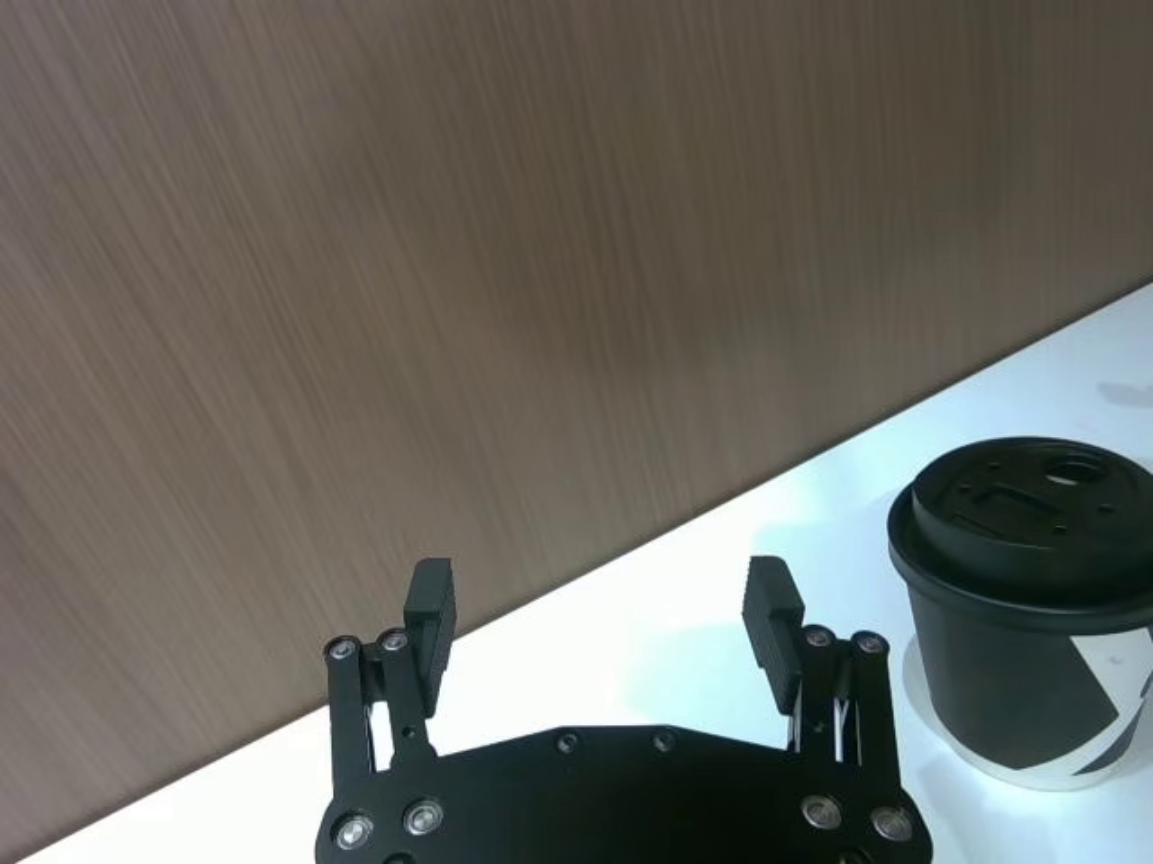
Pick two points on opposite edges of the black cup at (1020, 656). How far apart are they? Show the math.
True size ≈ 12.3 cm
Edge pixels: (1020, 438), (1020, 783)
Size in the image = 783 − 438 = 345 px
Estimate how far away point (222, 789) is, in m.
0.36
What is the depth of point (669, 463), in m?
0.45
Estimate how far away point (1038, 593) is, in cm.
20.9
